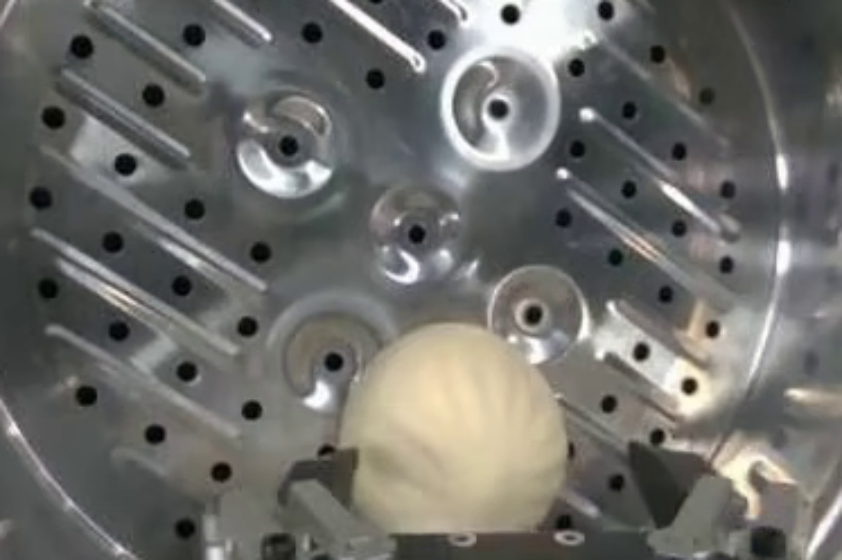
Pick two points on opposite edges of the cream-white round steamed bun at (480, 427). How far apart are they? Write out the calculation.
True size ≈ 7.4 cm
Opposite edges: (341, 427), (563, 427)
Size in the image = 563 - 341 = 222 px
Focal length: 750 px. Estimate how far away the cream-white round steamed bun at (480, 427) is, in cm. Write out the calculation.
Depth = focal length · true size / size in the image = 750 · 7.4 / 222 = 25.0 cm
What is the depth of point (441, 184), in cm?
25.4
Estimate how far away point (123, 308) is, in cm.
24.0
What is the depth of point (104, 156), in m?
0.233
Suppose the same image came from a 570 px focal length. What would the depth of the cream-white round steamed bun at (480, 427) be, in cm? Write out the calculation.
Depth = focal length · true size / size in the image = 570 · 7.4 / 222 = 19.0 cm
